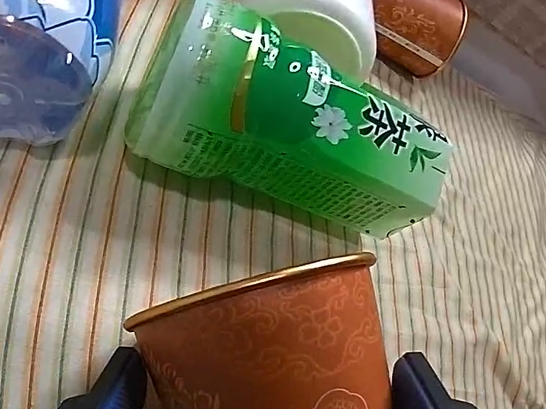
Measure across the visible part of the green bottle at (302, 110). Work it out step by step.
True size ~ 5.2 cm
Edge pixels: (268, 193), (324, 60)
Apparent size = sqrt((324 - 268)**2 + (193 - 60)**2) = 144 px
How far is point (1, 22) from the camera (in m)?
0.095
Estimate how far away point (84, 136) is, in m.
0.161
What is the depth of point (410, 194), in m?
0.164
